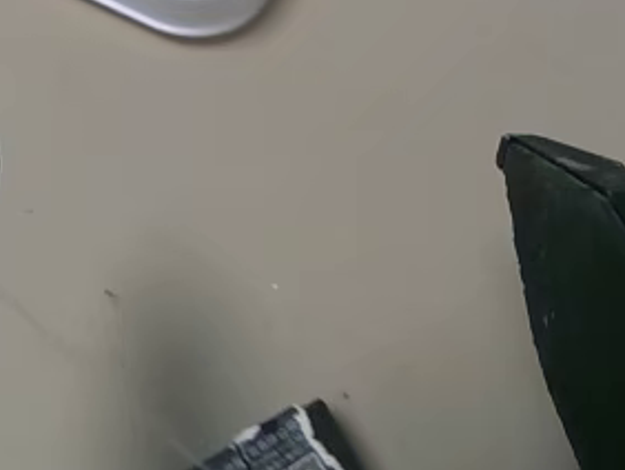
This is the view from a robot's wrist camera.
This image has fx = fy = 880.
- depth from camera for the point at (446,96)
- 7.5in
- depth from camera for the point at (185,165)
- 7.2in
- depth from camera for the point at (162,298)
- 6.8in
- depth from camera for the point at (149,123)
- 7.3in
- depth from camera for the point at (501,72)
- 7.6in
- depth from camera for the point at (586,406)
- 4.0in
